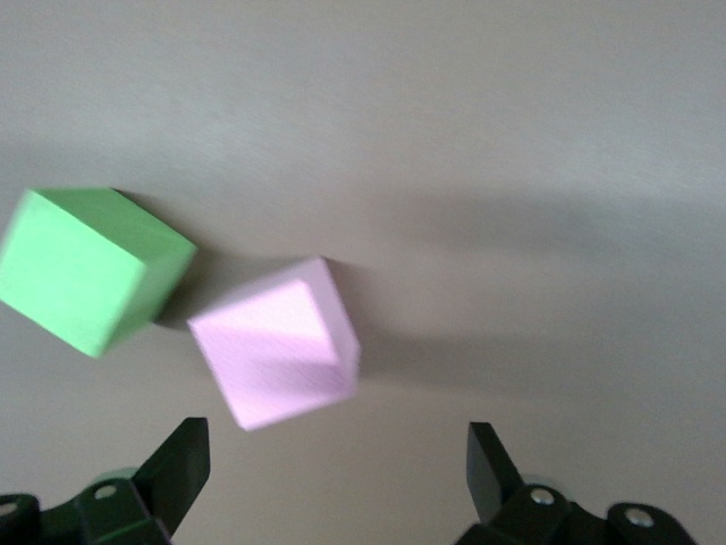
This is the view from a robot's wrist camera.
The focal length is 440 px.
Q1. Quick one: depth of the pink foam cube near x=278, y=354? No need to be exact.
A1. 21 cm

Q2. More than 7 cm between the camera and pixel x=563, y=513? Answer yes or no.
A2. yes

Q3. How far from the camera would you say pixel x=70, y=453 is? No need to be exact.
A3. 30 cm

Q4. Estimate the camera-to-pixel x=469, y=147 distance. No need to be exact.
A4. 24 cm

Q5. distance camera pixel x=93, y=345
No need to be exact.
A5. 21 cm

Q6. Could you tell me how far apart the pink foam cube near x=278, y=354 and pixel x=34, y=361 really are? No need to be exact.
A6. 19 cm

